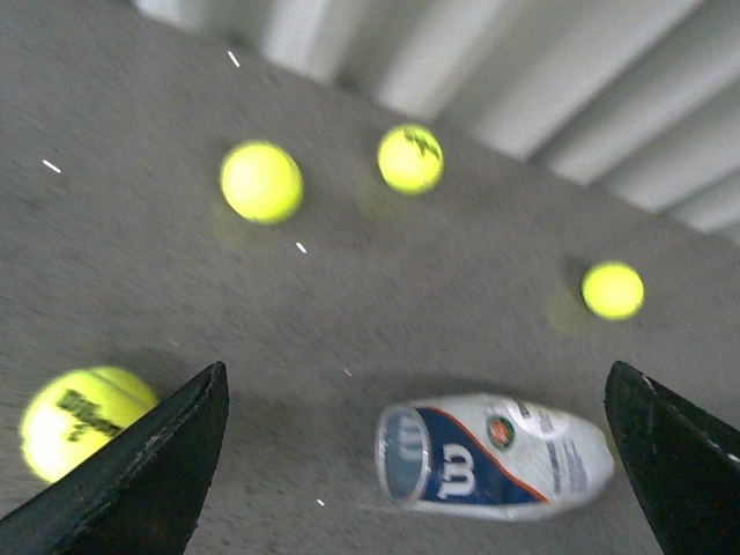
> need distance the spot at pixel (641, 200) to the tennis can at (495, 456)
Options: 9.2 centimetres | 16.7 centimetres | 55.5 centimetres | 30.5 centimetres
55.5 centimetres
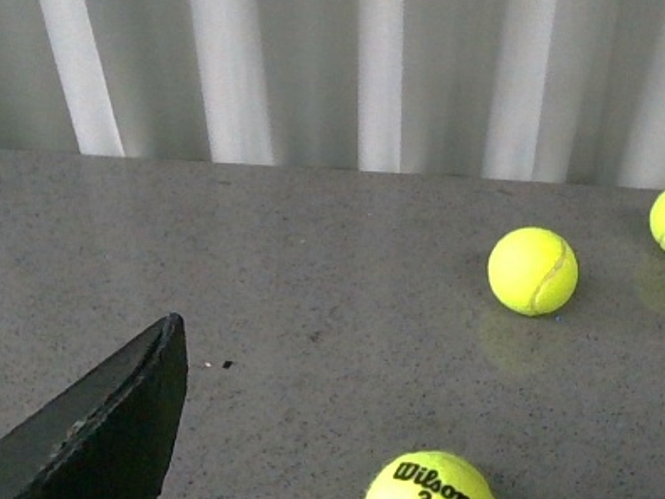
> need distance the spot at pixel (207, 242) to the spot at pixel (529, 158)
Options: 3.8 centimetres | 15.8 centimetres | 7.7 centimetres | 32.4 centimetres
32.4 centimetres
